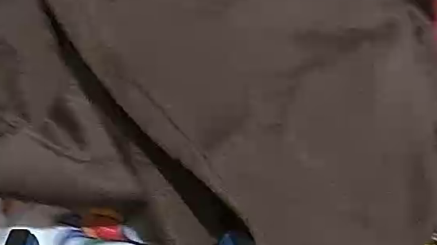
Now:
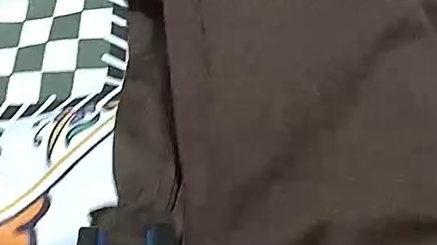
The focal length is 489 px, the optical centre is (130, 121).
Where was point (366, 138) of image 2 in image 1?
out of view
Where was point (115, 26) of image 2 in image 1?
out of view
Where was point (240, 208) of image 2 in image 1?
out of view
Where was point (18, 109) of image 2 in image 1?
out of view
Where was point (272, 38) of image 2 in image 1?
out of view
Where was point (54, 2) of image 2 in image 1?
out of view
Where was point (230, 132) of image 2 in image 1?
out of view
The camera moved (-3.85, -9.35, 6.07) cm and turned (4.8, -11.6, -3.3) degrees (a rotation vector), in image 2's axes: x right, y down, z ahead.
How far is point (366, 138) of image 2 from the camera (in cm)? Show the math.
Same point in image 1: out of view, so can't triangulate
Depth ≈ 15.5 cm
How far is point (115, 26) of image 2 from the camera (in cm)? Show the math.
Same point in image 1: out of view, so can't triangulate
Depth ≈ 20.9 cm
